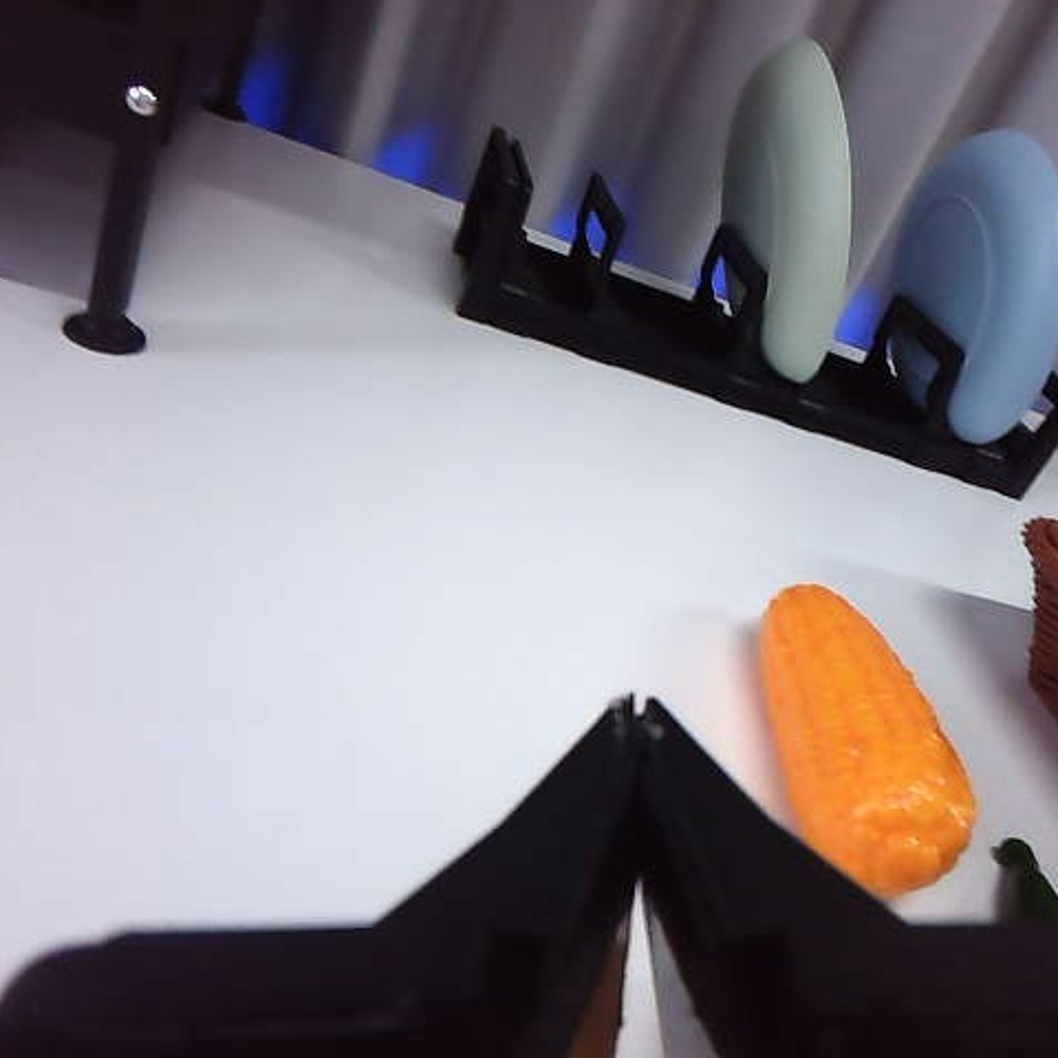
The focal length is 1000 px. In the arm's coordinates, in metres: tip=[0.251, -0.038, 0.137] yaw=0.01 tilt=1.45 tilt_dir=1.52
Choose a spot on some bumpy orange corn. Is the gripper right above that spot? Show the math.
Bumpy orange corn: pixel (865, 735)
Where the gripper would land: below the picture
Offset right in the picture ≈ 0.104 m
Offset up in the picture ≈ 0.127 m
Picture right, in the arm's axes = (cos(yaw), sin(yaw)) = (cos(0.01), sin(0.01)) = (1.000, 0.010)
Picture up, in the arm's axes = (-sin(yaw), cos(yaw)) = (-0.010, 1.000)
Move = offset right × picture right + offset up × picture up = 0.104 × (1.000, 0.010) + 0.127 × (-0.010, 1.000) = (0.103, 0.128) m
Goal = tip + move = (0.251, -0.038) + (0.103, 0.128) = (0.354, 0.090) m
Length of the move = √(0.103² + 0.128²) = 0.164 m
Lined up (within 0.02 m)? 0.164 ≥ 0.02, so no
